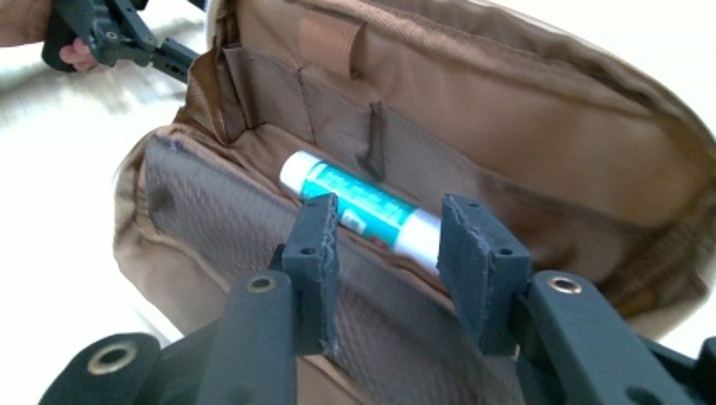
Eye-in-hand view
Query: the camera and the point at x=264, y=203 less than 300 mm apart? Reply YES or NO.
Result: YES
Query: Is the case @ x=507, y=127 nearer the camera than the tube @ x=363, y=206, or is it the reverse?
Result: the case
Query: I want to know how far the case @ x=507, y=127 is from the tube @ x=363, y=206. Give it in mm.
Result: 76 mm
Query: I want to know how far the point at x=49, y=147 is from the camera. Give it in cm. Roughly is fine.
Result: 25 cm
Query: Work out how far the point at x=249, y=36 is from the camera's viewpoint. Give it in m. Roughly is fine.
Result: 0.18 m
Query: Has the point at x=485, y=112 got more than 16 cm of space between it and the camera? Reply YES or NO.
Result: NO
